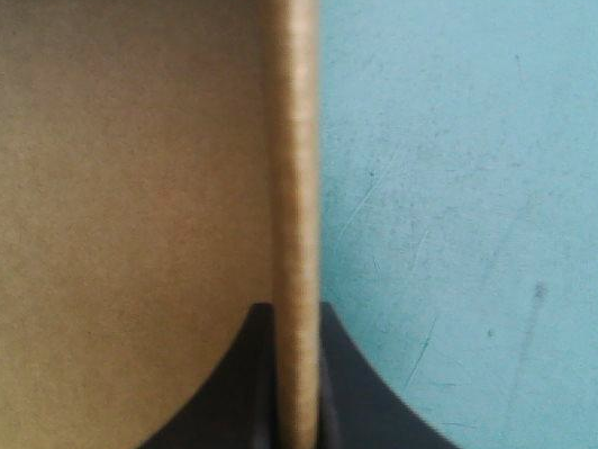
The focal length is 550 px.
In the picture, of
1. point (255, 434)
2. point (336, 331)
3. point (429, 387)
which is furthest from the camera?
point (429, 387)

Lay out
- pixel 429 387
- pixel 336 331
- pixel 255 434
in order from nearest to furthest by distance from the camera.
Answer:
pixel 255 434 → pixel 336 331 → pixel 429 387

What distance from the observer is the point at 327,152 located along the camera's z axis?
0.354m

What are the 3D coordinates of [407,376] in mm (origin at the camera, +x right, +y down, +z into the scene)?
(63, 89, 334)

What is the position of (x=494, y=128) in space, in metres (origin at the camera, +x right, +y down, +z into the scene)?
(0.122, -0.060, 0.351)

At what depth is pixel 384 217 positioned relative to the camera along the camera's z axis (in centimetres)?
34.7

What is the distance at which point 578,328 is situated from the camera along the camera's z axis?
13.15 inches

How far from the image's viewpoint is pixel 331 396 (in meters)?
0.084

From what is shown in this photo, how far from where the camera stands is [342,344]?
99mm

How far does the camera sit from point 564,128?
1.147ft

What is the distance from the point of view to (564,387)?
330mm

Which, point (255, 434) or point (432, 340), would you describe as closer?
point (255, 434)

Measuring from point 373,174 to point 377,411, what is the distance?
279mm

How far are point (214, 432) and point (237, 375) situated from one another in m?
0.016

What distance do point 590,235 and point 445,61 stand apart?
0.138 meters

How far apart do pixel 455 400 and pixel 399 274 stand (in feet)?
0.254

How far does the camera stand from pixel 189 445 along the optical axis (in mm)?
71

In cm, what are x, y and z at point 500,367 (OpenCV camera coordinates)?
(11.7, 8.3, 33.3)

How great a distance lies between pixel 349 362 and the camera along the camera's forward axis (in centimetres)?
9.5

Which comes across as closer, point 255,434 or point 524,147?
point 255,434

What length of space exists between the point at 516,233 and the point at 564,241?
2.8 cm

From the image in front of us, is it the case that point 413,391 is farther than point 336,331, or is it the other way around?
point 413,391

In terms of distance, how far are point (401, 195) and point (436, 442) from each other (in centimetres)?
28.3
